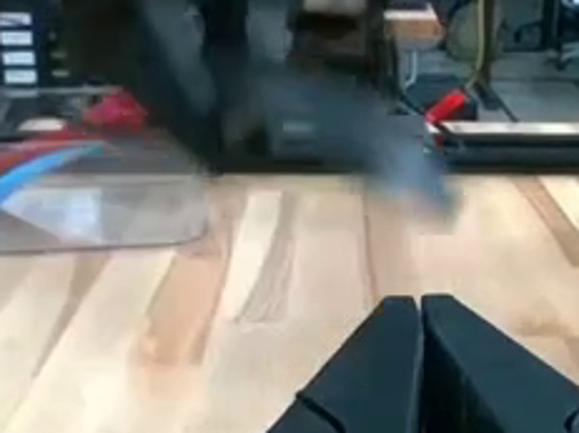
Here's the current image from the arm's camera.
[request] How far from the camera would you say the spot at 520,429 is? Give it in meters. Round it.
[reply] 0.07 meters.
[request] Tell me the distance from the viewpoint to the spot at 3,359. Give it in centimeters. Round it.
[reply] 47 centimeters.
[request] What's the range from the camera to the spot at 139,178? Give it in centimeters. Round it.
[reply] 59 centimeters.
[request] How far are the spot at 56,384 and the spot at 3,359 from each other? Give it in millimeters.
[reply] 43 millimeters.
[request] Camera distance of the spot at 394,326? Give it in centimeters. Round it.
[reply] 9 centimeters.
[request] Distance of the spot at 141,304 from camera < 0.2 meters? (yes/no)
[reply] No.
